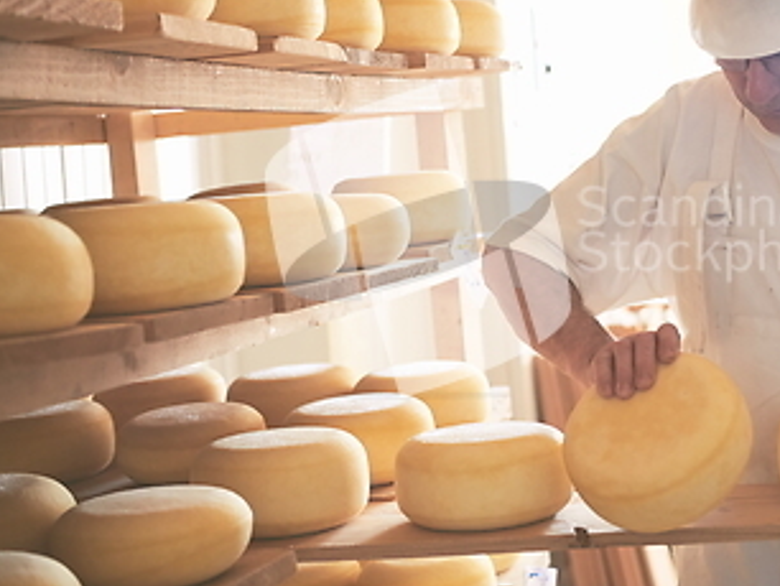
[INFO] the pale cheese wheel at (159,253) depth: 2.25 meters.
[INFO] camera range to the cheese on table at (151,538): 2.26 meters.
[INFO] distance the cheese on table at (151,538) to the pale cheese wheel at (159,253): 0.35 meters.
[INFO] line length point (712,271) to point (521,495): 0.44 meters.
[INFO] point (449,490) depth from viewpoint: 2.41 meters.
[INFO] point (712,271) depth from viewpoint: 2.63 meters.
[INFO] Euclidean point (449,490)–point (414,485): 0.07 meters.
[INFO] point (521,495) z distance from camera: 2.43 meters.
